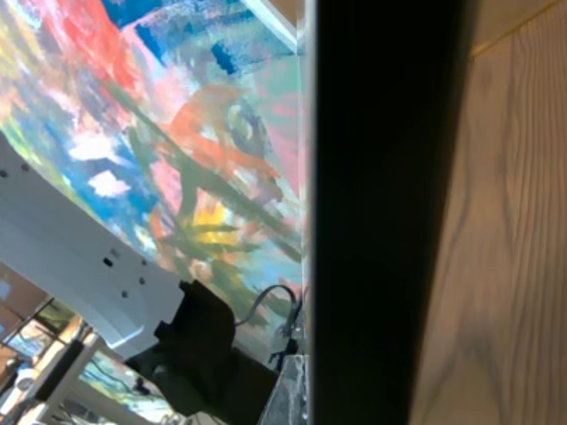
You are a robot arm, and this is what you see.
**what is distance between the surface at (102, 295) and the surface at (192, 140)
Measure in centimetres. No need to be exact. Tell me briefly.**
About 78 cm.

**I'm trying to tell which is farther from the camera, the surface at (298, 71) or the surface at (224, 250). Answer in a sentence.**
The surface at (224, 250) is more distant.

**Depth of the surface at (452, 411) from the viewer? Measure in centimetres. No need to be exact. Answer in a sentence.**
That's 31 cm.

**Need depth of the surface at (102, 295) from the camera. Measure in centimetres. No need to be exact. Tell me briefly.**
35 cm, roughly.

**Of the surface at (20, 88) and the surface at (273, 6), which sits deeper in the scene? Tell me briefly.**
Looks like the surface at (20, 88).

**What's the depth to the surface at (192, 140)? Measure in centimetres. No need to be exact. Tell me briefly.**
Maybe 109 cm.

